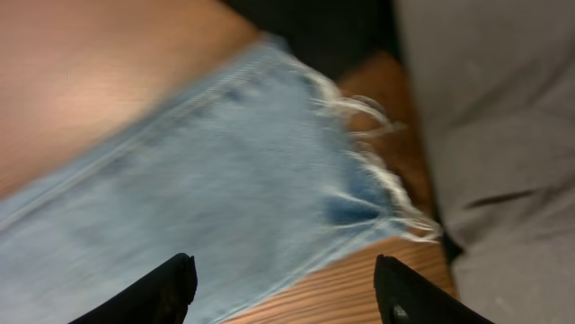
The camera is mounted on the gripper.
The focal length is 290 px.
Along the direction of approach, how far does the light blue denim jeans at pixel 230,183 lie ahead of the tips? about 7.8 centimeters
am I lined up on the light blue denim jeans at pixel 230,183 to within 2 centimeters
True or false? false
